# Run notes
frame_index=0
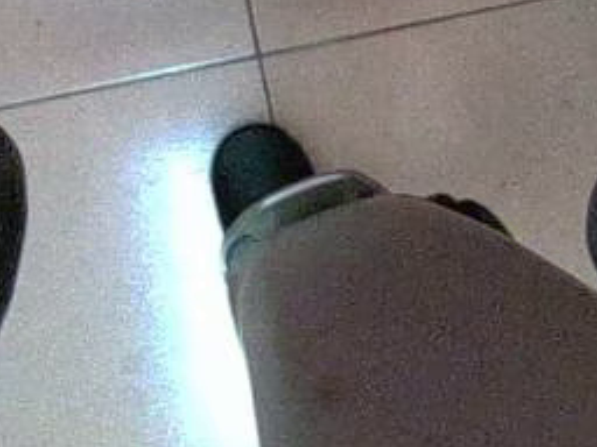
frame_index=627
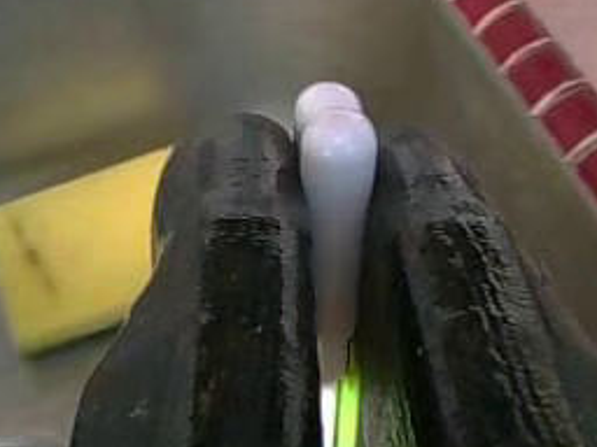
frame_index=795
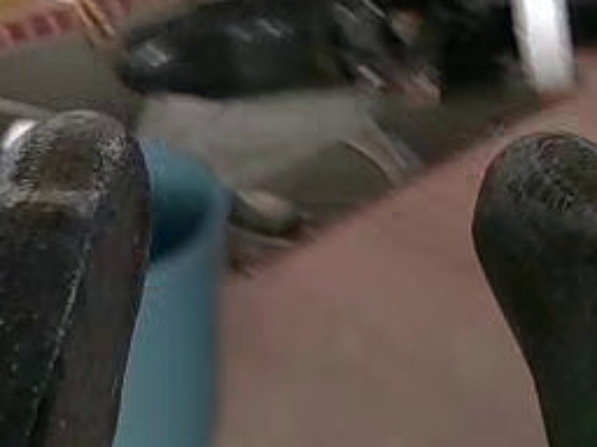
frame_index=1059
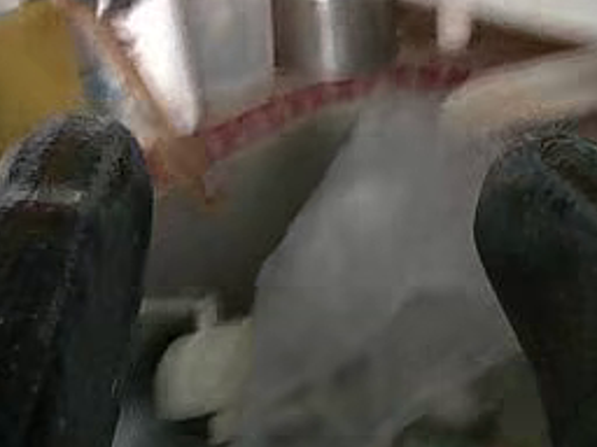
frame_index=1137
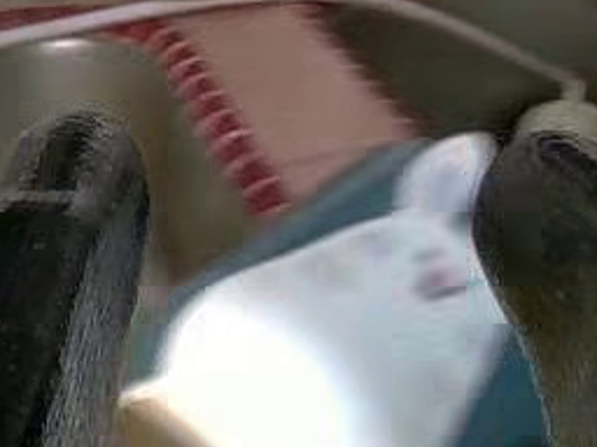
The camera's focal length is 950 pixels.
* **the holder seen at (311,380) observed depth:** 19.5cm
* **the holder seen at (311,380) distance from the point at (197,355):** 2.5cm
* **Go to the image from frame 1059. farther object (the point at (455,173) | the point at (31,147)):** the point at (455,173)
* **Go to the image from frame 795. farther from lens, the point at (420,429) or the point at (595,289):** the point at (420,429)
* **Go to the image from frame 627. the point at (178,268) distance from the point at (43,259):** 34.3cm
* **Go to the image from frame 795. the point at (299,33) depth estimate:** 26.8cm
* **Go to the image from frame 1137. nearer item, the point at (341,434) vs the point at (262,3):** the point at (341,434)
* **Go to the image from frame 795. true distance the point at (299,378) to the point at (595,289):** 27.3cm
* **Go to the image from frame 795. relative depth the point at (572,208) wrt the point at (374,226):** -35.0cm
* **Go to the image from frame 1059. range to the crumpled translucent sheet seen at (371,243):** 54.8cm
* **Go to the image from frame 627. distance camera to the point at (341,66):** 38.4cm
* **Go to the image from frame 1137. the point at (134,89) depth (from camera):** 50.5cm
